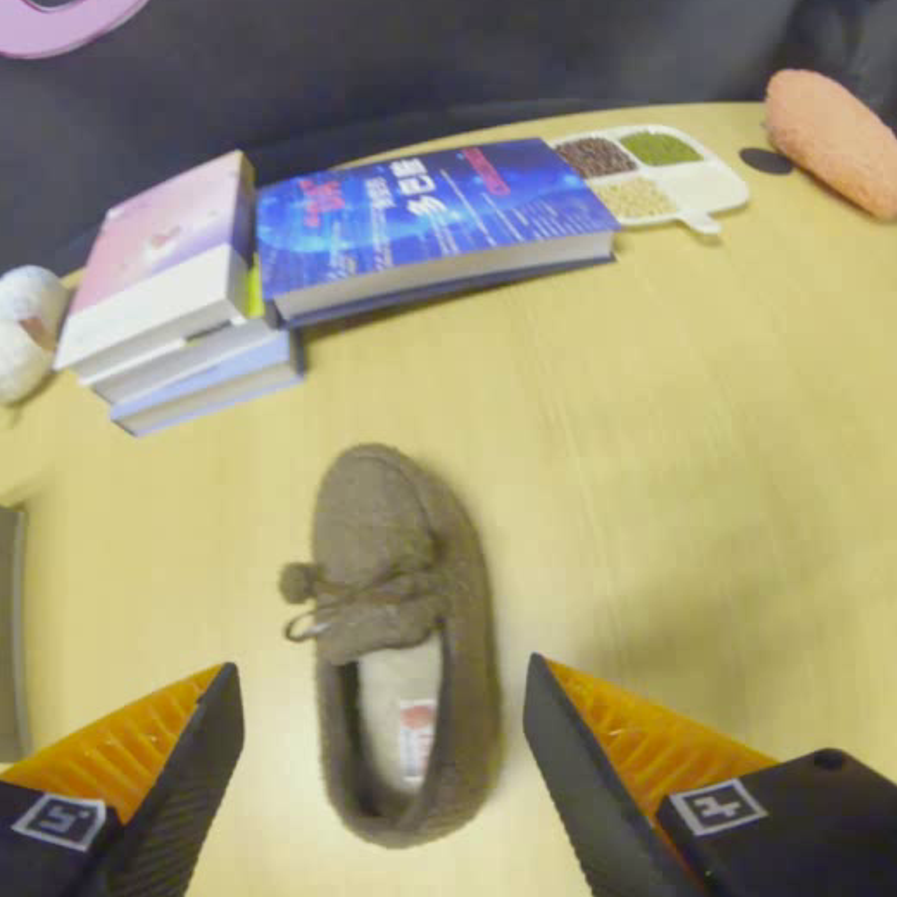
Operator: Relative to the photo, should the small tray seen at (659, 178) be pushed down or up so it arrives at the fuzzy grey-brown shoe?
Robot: down
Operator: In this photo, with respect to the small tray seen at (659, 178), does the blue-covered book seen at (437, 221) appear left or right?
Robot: left
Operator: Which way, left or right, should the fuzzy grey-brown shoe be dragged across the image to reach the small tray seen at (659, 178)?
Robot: right
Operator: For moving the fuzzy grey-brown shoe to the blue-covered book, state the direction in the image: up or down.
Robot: up
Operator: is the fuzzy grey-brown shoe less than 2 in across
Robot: Nope.
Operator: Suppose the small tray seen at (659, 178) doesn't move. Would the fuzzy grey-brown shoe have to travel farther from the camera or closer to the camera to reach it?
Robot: farther
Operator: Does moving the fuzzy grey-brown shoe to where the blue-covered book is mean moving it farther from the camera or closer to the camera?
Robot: farther
